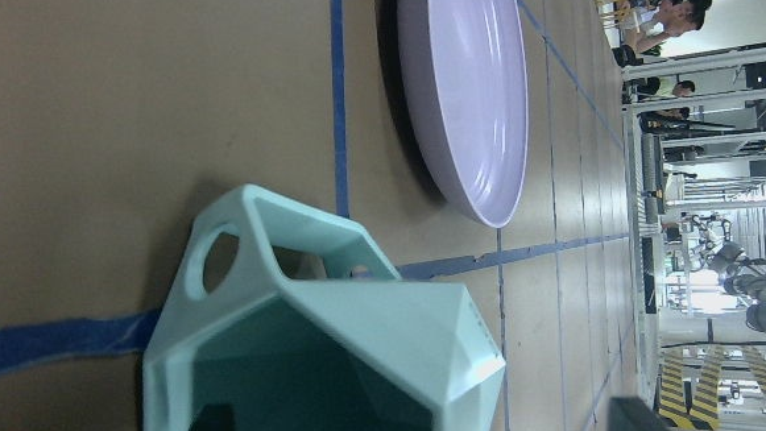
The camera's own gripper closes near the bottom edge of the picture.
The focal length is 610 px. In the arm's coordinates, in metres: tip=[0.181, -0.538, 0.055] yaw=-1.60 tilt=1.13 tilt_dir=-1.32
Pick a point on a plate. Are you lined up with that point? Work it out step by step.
Plate: at (462, 50)
Spot straight below the gripper: (417, 414)
Gap right in the image ≈ 0.213 m
Gap up in the image ≈ 0.182 m
Image right, in the arm's axes = (cos(yaw), sin(yaw)) = (cos(-1.60), sin(-1.60)) = (-0.029, -1.000)
Image up, in the arm's axes = (-sin(yaw), cos(yaw)) = (1.000, -0.029)
Move = gap right * image right + gap up * image up = 0.213 * (-0.029, -1.000) + 0.182 * (1.000, -0.029) = (0.176, -0.218) m
Goal = tip + move = (0.181, -0.538) + (0.176, -0.218) = (0.357, -0.756) m
Distance to move = sqrt(0.176^2 + (-0.218)^2) = 0.280 m
Lined up (within 0.02 m)? 0.280 >= 0.02, so no
